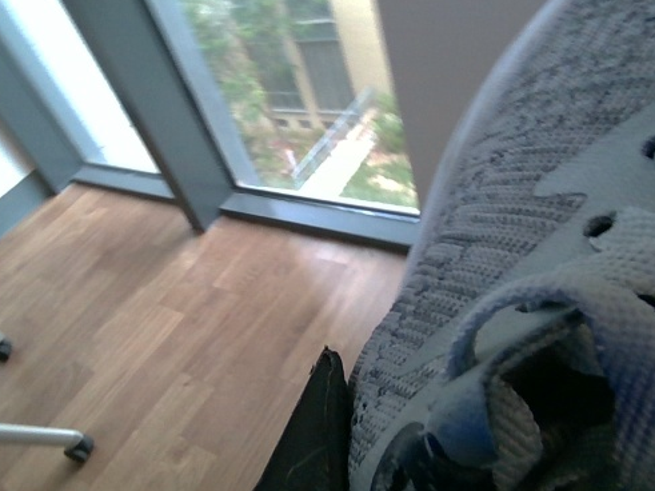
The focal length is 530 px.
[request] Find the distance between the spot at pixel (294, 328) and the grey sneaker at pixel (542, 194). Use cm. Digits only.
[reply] 111
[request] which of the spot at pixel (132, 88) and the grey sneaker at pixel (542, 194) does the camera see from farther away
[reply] spot at pixel (132, 88)
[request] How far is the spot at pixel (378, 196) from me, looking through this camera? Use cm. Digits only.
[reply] 130
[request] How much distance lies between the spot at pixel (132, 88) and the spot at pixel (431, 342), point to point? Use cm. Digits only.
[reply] 133
